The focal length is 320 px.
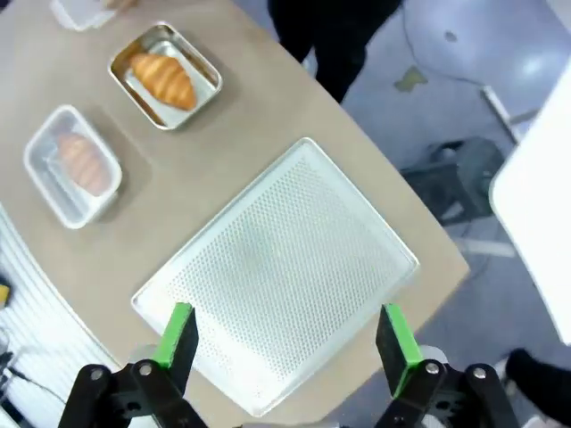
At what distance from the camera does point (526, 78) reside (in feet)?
5.248

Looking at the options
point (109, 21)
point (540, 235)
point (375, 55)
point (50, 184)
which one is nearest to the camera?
point (50, 184)

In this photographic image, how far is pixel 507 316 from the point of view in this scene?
154.5 cm

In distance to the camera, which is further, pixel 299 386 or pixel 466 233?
pixel 466 233

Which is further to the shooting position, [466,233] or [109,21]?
[466,233]

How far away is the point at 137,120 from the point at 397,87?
4.504ft

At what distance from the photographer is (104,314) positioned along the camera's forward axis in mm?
489

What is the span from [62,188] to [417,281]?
0.658 metres

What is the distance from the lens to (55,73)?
0.470 meters

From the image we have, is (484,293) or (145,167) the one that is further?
(484,293)

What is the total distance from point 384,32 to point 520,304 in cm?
176.8

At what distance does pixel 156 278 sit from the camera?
19.59 inches

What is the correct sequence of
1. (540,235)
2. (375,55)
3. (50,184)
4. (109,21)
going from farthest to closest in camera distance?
(375,55) > (540,235) > (109,21) > (50,184)

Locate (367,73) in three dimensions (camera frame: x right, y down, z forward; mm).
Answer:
(401, -731, 1459)

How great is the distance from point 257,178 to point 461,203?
984mm

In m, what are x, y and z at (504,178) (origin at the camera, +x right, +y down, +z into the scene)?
(0.467, -0.090, 0.578)

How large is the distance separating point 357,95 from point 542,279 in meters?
1.169

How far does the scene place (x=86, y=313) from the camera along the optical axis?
1.589 ft

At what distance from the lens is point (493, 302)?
5.020 ft

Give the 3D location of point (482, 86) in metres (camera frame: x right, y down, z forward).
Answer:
(1.152, -0.787, 1.541)

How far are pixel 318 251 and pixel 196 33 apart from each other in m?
0.444

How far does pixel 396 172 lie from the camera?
543 millimetres

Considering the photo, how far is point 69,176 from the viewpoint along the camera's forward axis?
1.566 feet
